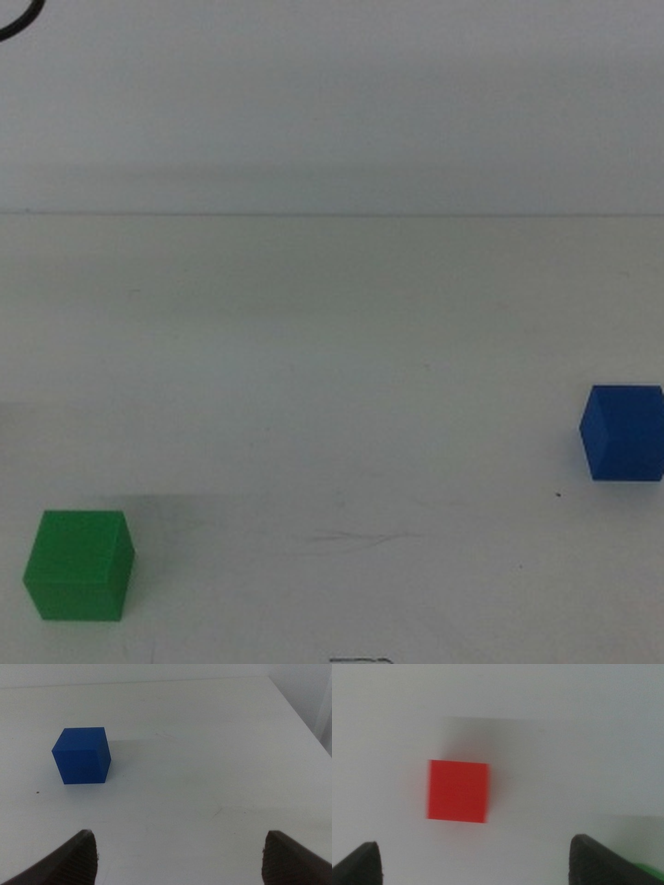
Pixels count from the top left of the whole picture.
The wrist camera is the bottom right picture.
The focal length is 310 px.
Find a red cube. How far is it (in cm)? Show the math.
Pixel: (458, 791)
Edge pixels: (428, 789), (489, 793)
Size in the image = √((489 − 428)² + (793 − 789)²) = 61 px
True size ≈ 5.0 cm
Depth = focal length × true size / size in the image = 310 × 5.0 / 61 = 25.4 cm
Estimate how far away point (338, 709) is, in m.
0.312
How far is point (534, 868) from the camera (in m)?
0.305
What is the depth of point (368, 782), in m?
0.310
